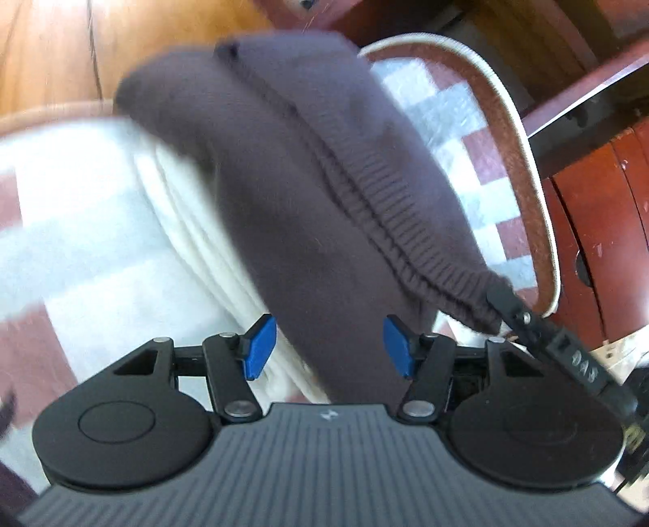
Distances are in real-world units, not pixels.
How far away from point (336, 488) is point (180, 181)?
0.21 m

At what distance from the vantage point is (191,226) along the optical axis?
20.7 cm

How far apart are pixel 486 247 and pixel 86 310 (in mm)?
472

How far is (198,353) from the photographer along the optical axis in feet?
0.30

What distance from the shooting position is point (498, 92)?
268 mm

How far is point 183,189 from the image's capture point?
198 millimetres

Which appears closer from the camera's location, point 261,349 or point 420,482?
point 420,482

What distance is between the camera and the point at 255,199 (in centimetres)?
17.7

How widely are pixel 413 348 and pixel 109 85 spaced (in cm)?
38.9

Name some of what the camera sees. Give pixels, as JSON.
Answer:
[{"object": "cream garment", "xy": [227, 251]}, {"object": "dark grey-brown knit sweater", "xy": [308, 195]}]

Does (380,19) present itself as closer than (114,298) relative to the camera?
No

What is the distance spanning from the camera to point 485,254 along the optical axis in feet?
1.34

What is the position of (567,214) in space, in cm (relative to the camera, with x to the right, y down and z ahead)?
(38.4, -6.4, 36.7)

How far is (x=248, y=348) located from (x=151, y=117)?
193 mm

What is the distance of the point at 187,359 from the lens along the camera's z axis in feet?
0.29

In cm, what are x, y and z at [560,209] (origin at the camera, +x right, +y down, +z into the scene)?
(37.3, -7.3, 37.3)

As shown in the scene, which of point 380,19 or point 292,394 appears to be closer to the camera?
point 292,394

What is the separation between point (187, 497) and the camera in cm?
3.5
